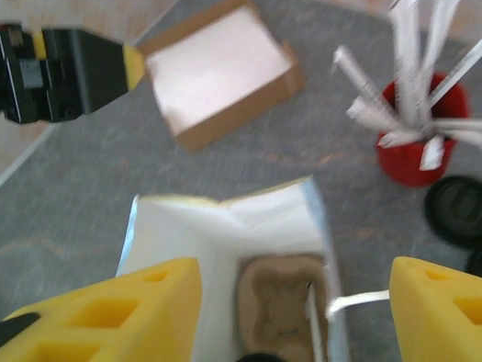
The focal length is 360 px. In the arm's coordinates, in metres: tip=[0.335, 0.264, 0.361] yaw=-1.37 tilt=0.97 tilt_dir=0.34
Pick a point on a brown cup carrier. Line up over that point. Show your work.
Brown cup carrier: pixel (277, 297)
Going straight down, the gripper lands at: (357, 320)
Offset right in the image: about -0.087 m
Offset up in the image: about 0.025 m
Image right, in the arm's axes = (cos(yaw), sin(yaw)) = (cos(-1.37), sin(-1.37)) = (0.199, -0.980)
Image up, in the arm's axes = (-sin(yaw), cos(yaw)) = (0.980, 0.199)
Move = offset right * image right + offset up * image up = -0.087 * (0.199, -0.980) + 0.025 * (0.980, 0.199) = (0.007, 0.090) m
Goal = tip + move = (0.335, 0.264) + (0.007, 0.090) = (0.342, 0.354) m
Length of the move = sqrt(0.007^2 + 0.090^2) = 0.090 m
Lined up before moving (within 0.02 m)? 0.090 >= 0.02, so no
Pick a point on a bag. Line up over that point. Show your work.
Bag: pixel (227, 229)
Going straight down, the gripper lands at: (357, 320)
Offset right in the image: about -0.082 m
Offset up in the image: about 0.055 m
Image right, in the arm's axes = (cos(yaw), sin(yaw)) = (cos(-1.37), sin(-1.37)) = (0.199, -0.980)
Image up, in the arm's axes = (-sin(yaw), cos(yaw)) = (0.980, 0.199)
Move = offset right * image right + offset up * image up = -0.082 * (0.199, -0.980) + 0.055 * (0.980, 0.199) = (0.038, 0.091) m
Goal = tip + move = (0.335, 0.264) + (0.038, 0.091) = (0.373, 0.355) m
Length of the move = sqrt(0.038^2 + 0.091^2) = 0.099 m
Lined up before moving (within 0.02 m)? 0.099 >= 0.02, so no
